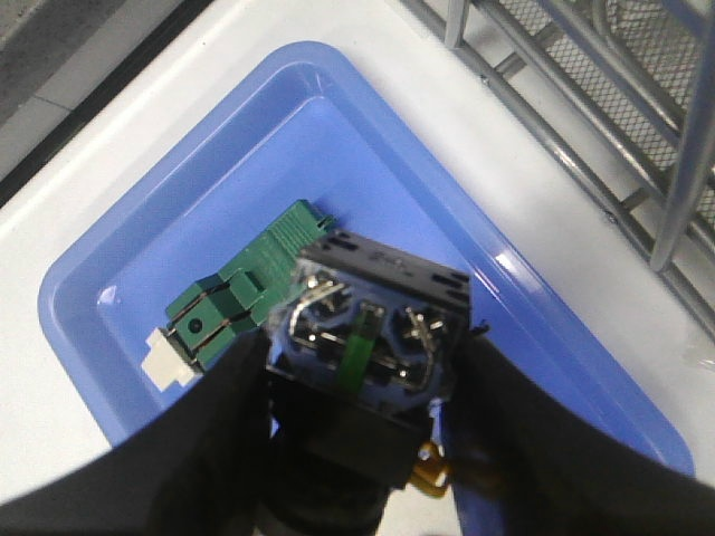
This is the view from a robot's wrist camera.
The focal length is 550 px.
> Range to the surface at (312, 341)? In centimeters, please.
10.5
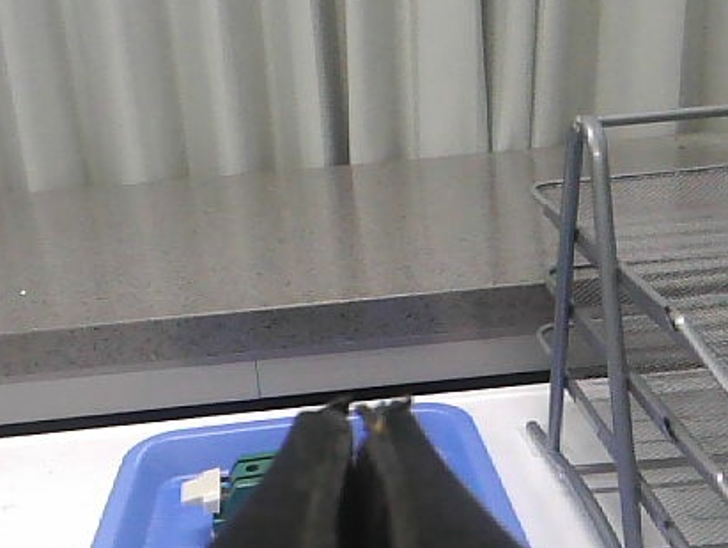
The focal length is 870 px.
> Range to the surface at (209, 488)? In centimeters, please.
57.4
